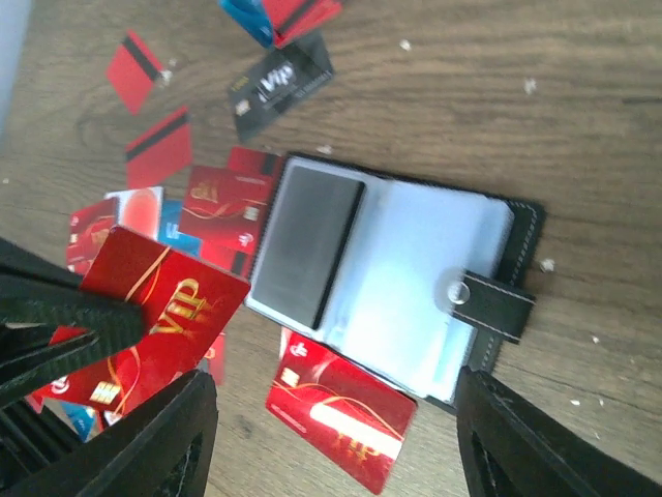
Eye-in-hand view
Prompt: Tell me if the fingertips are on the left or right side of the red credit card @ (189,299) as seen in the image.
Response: right

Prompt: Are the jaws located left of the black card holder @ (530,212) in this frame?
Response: yes

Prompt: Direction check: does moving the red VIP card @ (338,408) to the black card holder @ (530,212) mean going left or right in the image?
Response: right

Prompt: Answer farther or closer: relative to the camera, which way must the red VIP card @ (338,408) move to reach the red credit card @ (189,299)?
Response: closer

